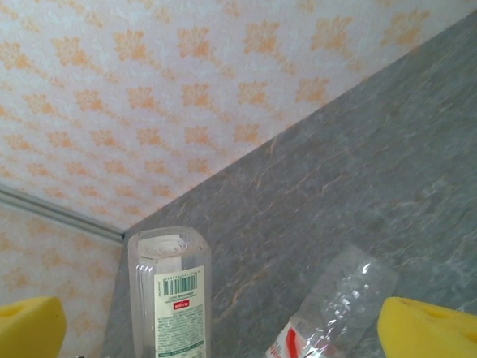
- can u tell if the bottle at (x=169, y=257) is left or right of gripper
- left
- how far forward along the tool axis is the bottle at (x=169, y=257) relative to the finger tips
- around 11.6cm
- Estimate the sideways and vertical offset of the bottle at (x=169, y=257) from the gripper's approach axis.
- 3.7cm left / 6.9cm down
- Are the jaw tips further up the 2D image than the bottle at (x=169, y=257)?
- no
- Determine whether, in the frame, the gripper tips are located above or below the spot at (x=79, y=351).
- above
